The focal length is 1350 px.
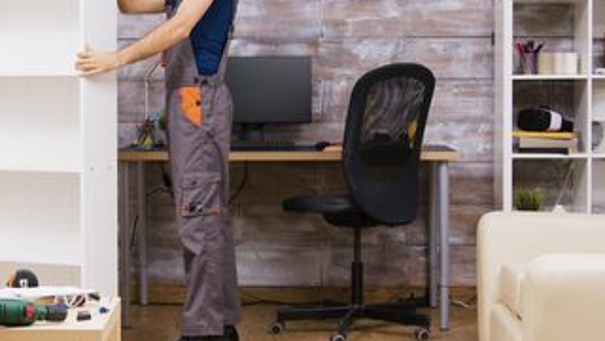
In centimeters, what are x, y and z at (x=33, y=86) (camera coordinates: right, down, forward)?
(-106, -33, 524)

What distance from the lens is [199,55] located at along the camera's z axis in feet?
16.4

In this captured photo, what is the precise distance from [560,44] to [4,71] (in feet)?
8.90

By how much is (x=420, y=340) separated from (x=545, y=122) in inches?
50.0

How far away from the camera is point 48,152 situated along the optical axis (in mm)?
5214

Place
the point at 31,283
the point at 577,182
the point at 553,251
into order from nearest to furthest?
the point at 31,283, the point at 553,251, the point at 577,182

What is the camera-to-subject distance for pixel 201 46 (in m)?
5.00

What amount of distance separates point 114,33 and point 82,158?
0.59 m

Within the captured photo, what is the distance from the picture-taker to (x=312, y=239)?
657 cm

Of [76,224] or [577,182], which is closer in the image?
[76,224]

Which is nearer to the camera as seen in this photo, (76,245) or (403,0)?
(76,245)

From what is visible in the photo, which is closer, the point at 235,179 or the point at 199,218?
the point at 199,218

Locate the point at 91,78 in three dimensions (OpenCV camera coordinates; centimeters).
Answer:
(-77, -34, 489)

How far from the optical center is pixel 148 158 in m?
5.86

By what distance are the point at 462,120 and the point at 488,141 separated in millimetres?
165

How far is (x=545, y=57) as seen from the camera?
6.27 metres

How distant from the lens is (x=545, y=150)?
6.23 m

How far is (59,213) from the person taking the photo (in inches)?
207

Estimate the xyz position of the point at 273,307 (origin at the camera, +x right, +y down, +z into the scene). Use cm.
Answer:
(-14, 65, 639)

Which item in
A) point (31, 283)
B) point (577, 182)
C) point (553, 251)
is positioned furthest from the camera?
point (577, 182)

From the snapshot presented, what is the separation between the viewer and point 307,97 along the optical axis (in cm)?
632

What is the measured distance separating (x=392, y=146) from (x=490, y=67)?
114 cm

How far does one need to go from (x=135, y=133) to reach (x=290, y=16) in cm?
94
